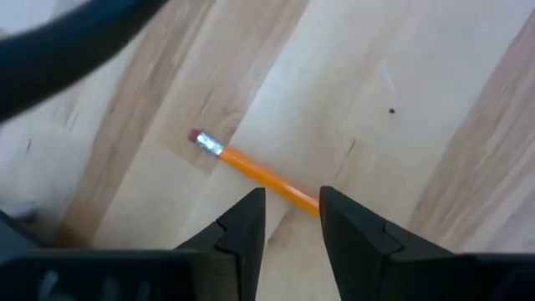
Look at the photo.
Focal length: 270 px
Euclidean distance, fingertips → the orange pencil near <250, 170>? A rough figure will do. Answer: 4 centimeters in a straight line.
